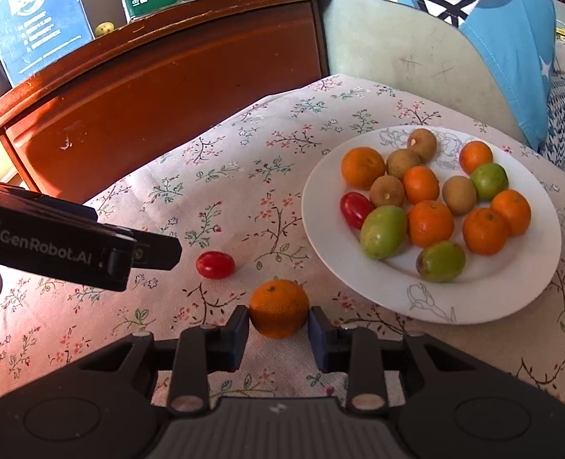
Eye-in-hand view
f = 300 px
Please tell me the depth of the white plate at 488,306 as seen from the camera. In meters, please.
0.139
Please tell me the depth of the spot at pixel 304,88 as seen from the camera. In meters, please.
0.406
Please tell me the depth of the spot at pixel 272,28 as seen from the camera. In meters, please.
0.347
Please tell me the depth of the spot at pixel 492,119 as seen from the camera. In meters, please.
0.261
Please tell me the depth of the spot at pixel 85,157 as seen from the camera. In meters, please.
0.305
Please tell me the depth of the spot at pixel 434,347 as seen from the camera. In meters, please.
0.075
